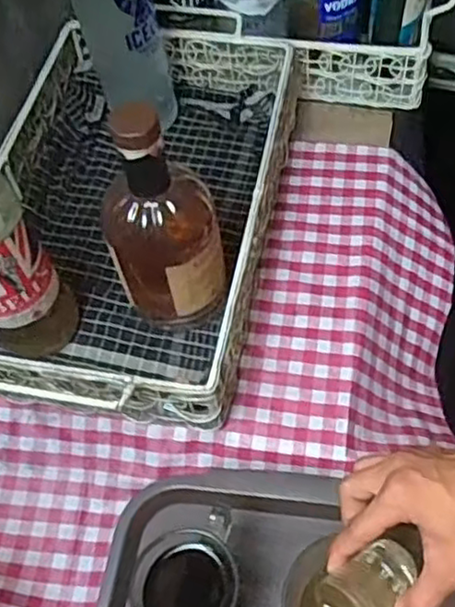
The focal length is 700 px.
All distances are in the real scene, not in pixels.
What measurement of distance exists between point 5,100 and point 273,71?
0.278 meters

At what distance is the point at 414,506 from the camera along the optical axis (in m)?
0.421

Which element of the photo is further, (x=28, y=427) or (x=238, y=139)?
(x=238, y=139)

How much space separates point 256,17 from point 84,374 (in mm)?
433

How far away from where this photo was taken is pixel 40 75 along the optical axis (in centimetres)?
72.4

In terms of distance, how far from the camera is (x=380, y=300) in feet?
2.171

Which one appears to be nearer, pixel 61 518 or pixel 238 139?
pixel 61 518

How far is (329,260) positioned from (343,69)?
0.737ft

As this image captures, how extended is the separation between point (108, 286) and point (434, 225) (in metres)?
0.349

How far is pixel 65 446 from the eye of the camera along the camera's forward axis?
61.9 centimetres

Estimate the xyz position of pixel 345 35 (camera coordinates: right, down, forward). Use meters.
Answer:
(0.129, -0.288, 0.750)

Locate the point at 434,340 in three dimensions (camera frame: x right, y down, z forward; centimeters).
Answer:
(21.5, 3.9, 70.7)

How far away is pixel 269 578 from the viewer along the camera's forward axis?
568mm

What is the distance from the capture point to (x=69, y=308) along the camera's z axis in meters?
0.648

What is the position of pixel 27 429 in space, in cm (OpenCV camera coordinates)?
(-17.3, 11.1, 62.2)

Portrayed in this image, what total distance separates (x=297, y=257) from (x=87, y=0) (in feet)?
0.982

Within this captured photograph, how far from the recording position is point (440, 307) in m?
0.716

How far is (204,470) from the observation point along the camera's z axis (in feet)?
1.980

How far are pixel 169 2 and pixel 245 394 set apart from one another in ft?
1.387

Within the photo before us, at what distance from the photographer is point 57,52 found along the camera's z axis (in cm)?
74.8
